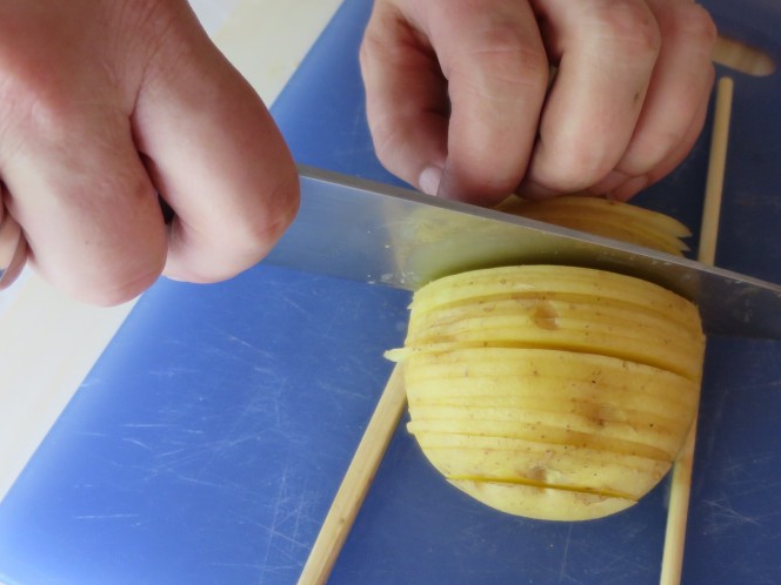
How wide is the potato seen at (556, 372) where the fingers would close on it?
a: 3.4 centimetres b: 6.7 centimetres c: 13.1 centimetres d: 1.8 centimetres
b
Please estimate how far the knife seen at (502, 237) lies from the potato seen at (556, 372).
a: 3.4 centimetres b: 5.1 centimetres
a
